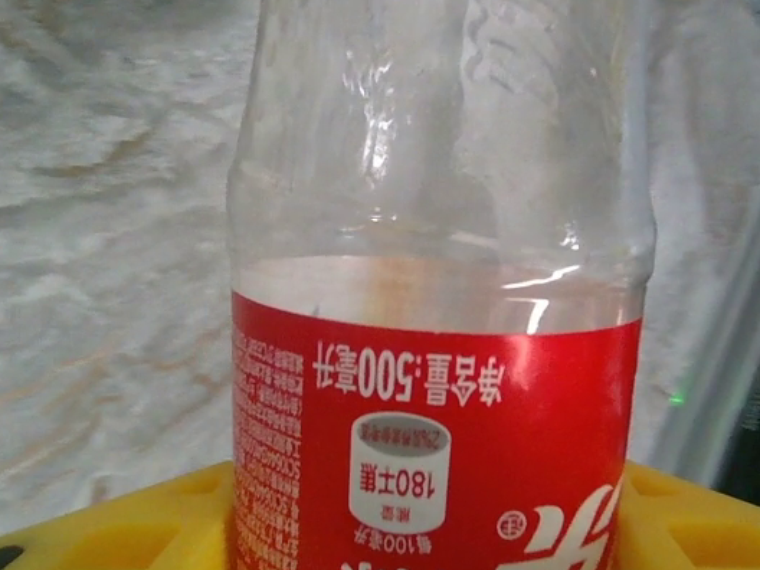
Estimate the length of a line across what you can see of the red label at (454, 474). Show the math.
Physical size ~ 4.4 cm
Edges: (237, 460), (617, 486)
Apparent size = sqrt((617 - 237)**2 + (486 - 460)**2) = 381 px
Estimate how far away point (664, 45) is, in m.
0.344
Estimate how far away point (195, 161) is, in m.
0.210
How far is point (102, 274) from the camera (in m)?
0.190
